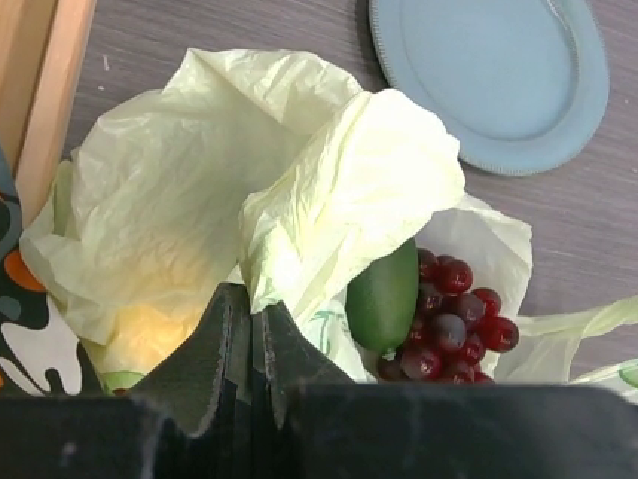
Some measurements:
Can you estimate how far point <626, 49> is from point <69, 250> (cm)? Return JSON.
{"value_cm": 52.0}
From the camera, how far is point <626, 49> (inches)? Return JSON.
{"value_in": 21.5}
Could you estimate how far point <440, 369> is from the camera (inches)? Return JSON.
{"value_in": 12.5}
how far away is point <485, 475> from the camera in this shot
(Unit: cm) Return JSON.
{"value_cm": 3.2}
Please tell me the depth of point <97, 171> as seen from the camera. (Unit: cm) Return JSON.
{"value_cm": 22.4}
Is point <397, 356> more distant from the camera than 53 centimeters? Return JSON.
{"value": false}
